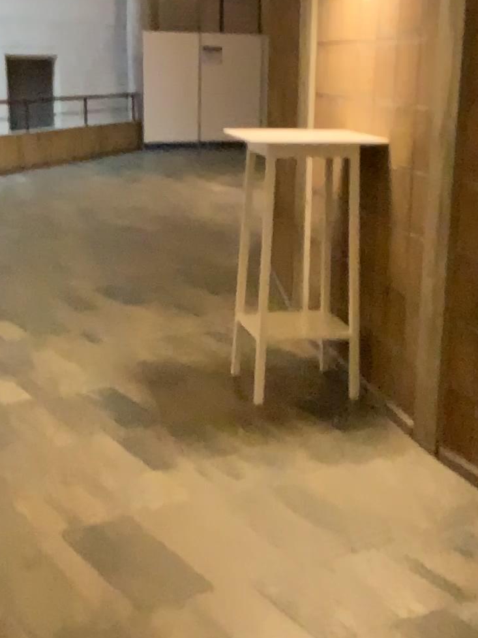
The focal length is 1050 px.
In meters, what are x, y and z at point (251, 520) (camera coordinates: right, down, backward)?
(0.04, 0.67, -3.49)

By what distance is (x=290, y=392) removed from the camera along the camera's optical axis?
4.77 metres

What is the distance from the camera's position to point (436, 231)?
13.0 feet

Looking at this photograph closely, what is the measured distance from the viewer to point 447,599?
2.99m

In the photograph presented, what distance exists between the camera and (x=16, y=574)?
309 centimetres

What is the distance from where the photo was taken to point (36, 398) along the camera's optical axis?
4.67 meters

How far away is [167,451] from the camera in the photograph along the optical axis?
409 cm

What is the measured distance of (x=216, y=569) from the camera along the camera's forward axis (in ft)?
10.3

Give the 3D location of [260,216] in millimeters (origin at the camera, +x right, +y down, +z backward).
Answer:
(97, -451, -4663)

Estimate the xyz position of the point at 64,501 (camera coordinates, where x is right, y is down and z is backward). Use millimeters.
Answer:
(-603, 630, -3623)

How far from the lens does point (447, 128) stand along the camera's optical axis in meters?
3.84

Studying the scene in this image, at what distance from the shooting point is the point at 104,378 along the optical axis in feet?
16.2
